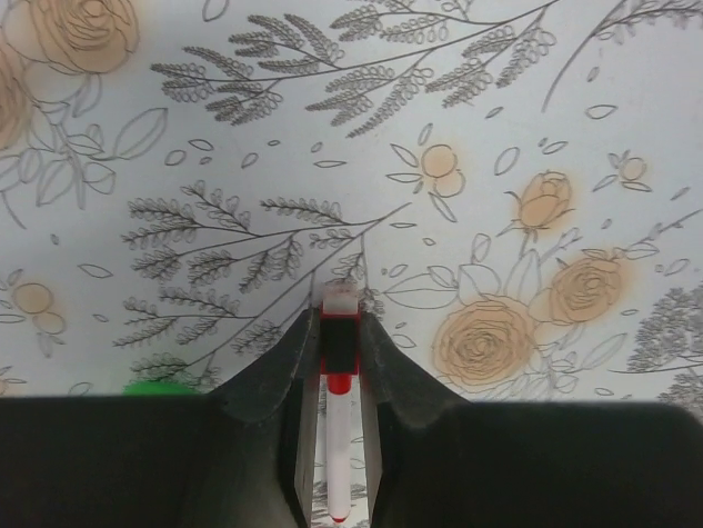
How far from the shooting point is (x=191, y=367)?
0.156m

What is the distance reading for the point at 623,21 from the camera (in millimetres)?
122

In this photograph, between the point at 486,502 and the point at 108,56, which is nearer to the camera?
the point at 486,502

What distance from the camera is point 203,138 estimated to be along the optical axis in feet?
0.411

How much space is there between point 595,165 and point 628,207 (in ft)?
0.066

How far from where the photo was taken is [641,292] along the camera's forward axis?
15.9 cm

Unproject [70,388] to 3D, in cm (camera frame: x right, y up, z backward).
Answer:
(-10.3, -4.6, -15.6)

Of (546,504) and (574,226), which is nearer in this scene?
(546,504)

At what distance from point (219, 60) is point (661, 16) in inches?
4.85

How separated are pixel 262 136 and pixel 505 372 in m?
0.124

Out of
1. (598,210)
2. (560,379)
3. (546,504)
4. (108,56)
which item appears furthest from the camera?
(560,379)

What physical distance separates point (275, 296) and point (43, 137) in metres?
0.082

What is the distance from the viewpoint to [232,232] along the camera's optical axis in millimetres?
137

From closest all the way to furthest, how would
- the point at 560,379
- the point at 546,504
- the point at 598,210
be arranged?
1. the point at 546,504
2. the point at 598,210
3. the point at 560,379

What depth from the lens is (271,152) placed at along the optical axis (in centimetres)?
12.9

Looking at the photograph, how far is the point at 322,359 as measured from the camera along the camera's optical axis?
0.139 metres

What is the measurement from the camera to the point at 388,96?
0.410 ft

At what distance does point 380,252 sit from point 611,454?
11.5 centimetres

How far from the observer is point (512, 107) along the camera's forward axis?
12.9 cm

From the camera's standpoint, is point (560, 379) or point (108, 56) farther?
point (560, 379)

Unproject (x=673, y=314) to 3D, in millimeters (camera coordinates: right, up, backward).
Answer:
(121, -19, -164)

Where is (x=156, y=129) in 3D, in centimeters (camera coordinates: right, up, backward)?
(-5.6, 3.8, -12.3)

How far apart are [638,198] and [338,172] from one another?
0.099 meters
